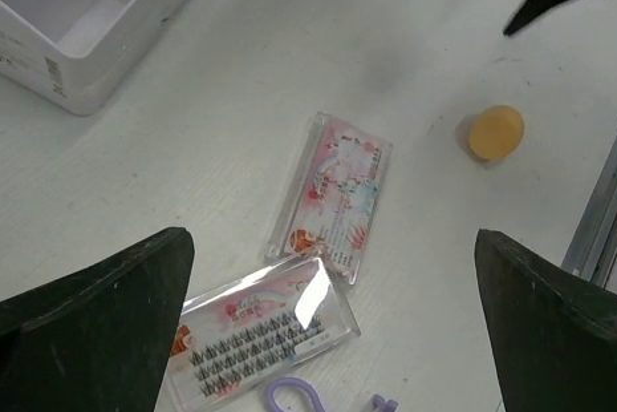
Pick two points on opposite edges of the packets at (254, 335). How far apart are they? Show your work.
True span ≈ 6.2 cm
Edges: (230, 283), (274, 377)
Apparent span = √((274 − 230)² + (377 − 283)²) = 104 px
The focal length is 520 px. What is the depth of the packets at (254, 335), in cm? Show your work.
Distance from the camera = focal length × true span ÷ apparent span = 520 × 6.2 ÷ 104 = 31.0 cm
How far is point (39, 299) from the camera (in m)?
0.09
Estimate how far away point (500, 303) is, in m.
0.13
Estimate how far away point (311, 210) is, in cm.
35.4
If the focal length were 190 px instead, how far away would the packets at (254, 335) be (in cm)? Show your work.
Distance from the camera = focal length × true span ÷ apparent span = 190 × 6.2 ÷ 104 = 11.3 cm
